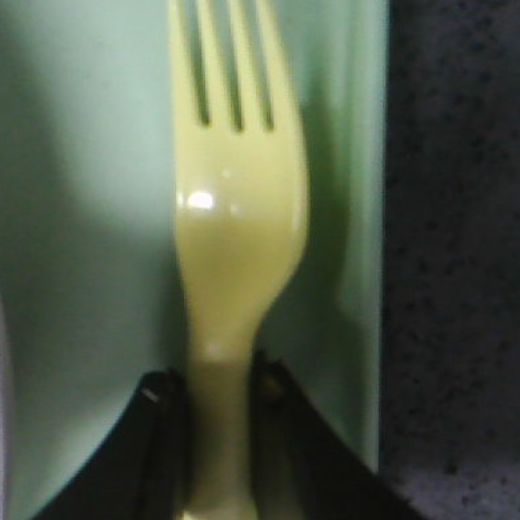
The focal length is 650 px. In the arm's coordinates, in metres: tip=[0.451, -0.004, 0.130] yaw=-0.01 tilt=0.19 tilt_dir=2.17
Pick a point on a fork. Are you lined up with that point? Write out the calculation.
Fork: at (240, 218)
Where the gripper would land: (221, 422)
Error right in the image ≈ 0.005 m
Error up in the image ≈ 0.037 m
Image right, in the arm's axes = (cos(yaw), sin(yaw)) = (cos(-0.01), sin(-0.01)) = (1.000, -0.010)
Image up, in the arm's axes = (-sin(yaw), cos(yaw)) = (0.010, 1.000)
Move = error right × image right + error up × image up = 0.005 × (1.000, -0.010) + 0.037 × (0.010, 1.000) = (0.005, 0.037) m
Goal = tip + move = (0.451, -0.004) + (0.005, 0.037) = (0.456, 0.033) m
Length of the move = √(0.005² + 0.037²) = 0.037 m
Lined up (within 0.02 m)? 0.037 ≥ 0.02, so no
